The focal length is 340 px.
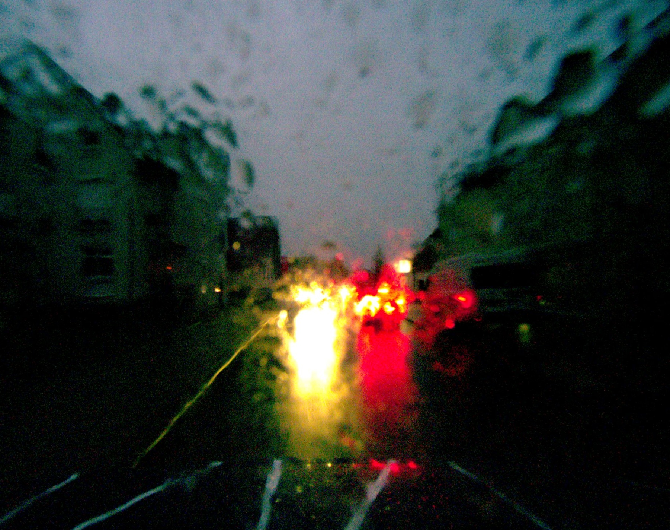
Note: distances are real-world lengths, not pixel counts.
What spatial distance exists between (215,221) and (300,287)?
83.0 ft

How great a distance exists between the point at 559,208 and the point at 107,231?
19.3 m

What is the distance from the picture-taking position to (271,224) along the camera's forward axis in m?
34.3

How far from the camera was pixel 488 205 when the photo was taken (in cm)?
2060

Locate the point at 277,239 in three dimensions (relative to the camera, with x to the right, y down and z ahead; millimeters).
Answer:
(-6500, -2906, 37815)

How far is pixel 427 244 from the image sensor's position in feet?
217

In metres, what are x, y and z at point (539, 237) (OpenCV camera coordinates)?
(8.23, -1.09, 15.64)

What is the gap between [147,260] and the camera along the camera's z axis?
16.2 metres

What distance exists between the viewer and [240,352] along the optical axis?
848cm

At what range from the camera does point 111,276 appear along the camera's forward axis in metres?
15.2

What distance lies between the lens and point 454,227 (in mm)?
25513

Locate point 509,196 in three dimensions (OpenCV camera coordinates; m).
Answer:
(8.32, -3.24, 18.45)

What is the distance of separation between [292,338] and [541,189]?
1207 centimetres

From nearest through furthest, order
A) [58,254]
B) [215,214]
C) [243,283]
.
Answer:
[58,254] < [215,214] < [243,283]

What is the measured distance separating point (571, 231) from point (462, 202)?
34.0 ft

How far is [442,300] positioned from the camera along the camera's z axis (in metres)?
13.6

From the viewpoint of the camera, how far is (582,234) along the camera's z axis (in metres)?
13.4

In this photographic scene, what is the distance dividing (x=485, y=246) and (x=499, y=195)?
287cm

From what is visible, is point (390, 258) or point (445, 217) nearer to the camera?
point (445, 217)

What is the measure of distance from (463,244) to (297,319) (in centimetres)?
1279

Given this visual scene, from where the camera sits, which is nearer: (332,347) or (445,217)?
(332,347)

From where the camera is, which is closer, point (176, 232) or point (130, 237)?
point (130, 237)

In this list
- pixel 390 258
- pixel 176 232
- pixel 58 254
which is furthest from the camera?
pixel 390 258
